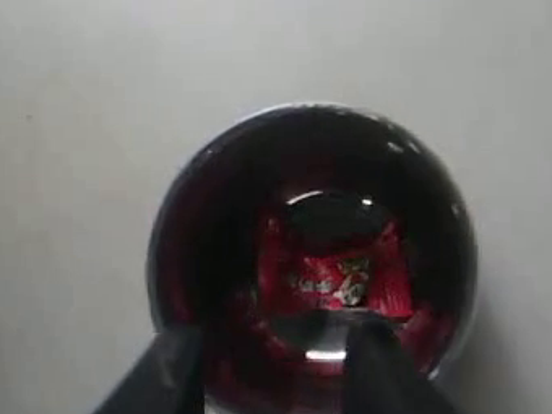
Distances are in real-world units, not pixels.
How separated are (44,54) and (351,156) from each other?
12.2 centimetres

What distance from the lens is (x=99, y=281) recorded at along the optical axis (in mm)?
246

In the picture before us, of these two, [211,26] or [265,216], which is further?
[211,26]

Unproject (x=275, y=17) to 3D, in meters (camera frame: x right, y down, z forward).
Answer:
(0.000, -0.060, 0.248)

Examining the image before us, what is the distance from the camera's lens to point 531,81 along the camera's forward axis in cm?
23.5

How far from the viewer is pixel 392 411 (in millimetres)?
92

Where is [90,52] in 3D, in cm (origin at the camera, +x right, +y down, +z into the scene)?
(-5.9, -4.9, 25.5)

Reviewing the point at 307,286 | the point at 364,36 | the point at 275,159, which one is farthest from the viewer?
the point at 364,36

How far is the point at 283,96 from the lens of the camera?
245mm

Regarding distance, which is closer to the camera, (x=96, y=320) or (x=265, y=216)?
(x=265, y=216)

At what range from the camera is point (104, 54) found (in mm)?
254

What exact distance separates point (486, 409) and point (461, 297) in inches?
3.22

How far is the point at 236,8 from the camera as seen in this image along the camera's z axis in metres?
0.250

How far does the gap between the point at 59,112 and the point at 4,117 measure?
0.018 metres

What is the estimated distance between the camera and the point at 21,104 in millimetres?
256

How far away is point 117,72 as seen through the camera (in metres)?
0.253

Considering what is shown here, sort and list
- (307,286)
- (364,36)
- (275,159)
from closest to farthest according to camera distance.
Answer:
(275,159) → (307,286) → (364,36)

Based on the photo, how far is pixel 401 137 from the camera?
157 millimetres

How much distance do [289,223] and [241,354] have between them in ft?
0.133

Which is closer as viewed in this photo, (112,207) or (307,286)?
(307,286)

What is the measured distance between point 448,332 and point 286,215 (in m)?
0.065

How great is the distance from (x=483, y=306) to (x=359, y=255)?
0.150 ft

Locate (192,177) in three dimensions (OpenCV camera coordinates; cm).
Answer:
(-1.7, -0.6, 16.7)
